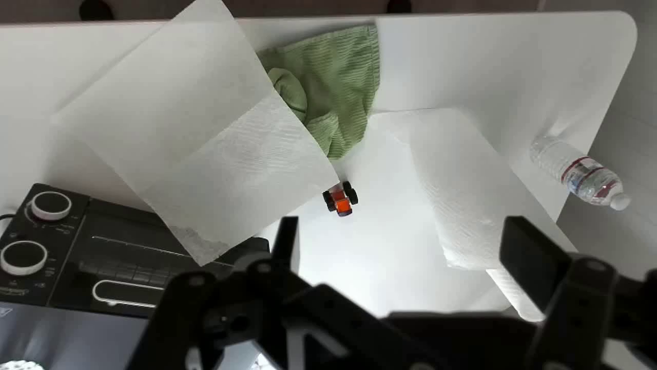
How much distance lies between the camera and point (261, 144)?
0.522m

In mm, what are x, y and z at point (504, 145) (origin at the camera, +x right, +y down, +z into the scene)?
(341, -80, 738)

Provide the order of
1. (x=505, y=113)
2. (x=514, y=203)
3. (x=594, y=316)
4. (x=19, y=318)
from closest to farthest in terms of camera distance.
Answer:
(x=594, y=316) < (x=19, y=318) < (x=514, y=203) < (x=505, y=113)

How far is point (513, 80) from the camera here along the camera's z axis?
25.86 inches

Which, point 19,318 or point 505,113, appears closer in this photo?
point 19,318

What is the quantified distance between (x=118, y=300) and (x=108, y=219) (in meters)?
0.141

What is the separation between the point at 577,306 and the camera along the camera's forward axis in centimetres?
9.0

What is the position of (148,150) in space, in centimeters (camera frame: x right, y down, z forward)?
(-26.4, -5.2, 54.5)

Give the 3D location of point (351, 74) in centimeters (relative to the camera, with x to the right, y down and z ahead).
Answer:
(3.1, -17.2, 57.6)

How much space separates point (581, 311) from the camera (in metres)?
0.089

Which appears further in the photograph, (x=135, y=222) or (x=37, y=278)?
(x=135, y=222)

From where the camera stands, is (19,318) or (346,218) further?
(346,218)

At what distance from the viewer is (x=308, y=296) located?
0.094 metres

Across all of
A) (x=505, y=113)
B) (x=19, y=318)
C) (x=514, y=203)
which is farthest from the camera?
(x=505, y=113)

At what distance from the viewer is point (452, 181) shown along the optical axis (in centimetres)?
60.3

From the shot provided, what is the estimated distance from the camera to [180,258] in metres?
0.585

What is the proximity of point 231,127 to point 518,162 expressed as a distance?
1.905 ft

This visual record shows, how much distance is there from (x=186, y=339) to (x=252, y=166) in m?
0.464

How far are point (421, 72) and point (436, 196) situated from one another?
0.202m

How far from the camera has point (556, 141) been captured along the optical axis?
0.737 metres

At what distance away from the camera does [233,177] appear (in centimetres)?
54.9

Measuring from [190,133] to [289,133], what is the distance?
0.144 meters

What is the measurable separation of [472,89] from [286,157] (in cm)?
35.2
